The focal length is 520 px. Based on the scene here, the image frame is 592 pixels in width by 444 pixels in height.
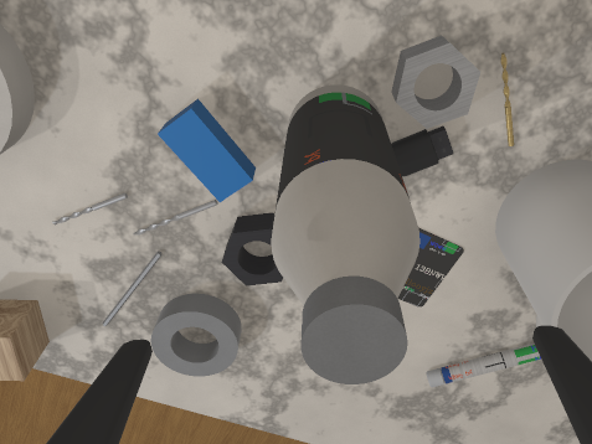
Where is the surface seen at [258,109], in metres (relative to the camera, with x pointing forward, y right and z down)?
(0.292, -0.021, -0.062)

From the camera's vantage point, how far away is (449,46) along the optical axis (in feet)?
0.82

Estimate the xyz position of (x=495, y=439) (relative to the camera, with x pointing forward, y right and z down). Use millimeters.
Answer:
(422, 165, 180)

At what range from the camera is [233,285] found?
0.35m

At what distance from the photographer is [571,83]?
0.910 feet

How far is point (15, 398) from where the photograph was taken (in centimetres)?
165.0

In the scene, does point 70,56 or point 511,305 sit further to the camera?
point 511,305

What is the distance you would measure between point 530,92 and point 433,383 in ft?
0.70

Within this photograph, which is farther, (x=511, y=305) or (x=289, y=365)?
(x=289, y=365)

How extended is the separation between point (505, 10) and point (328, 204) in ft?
0.54

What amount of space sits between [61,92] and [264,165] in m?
0.12

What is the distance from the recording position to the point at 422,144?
286 millimetres

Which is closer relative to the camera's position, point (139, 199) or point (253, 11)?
point (253, 11)

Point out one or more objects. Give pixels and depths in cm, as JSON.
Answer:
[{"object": "bottle", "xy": [345, 235], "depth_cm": 16.4}, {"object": "nut", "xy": [448, 99], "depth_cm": 27.3}, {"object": "plug", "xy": [421, 150], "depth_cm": 28.8}, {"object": "block", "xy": [207, 150], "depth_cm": 28.6}]

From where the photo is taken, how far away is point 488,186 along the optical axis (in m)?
0.31

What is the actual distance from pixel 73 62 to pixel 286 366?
24.4 cm

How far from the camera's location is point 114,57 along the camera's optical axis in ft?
0.92

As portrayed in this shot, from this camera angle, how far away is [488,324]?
14.27 inches
